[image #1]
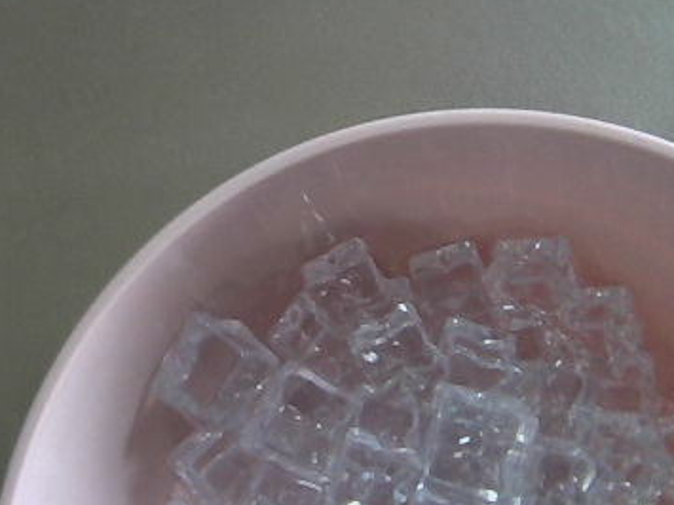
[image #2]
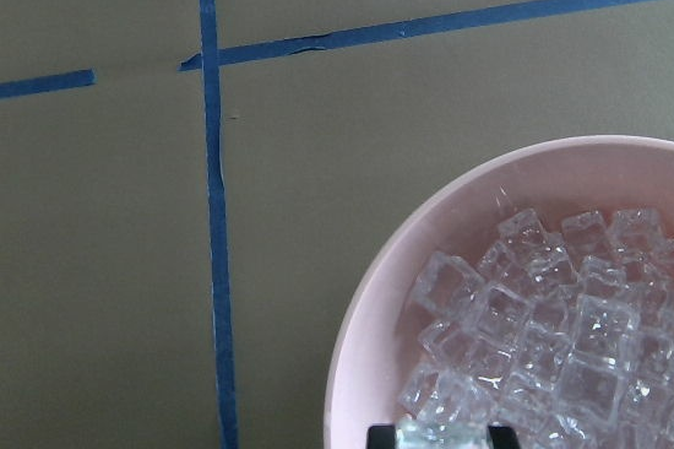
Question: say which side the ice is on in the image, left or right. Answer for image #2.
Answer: Right

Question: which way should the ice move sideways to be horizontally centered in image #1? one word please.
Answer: Right

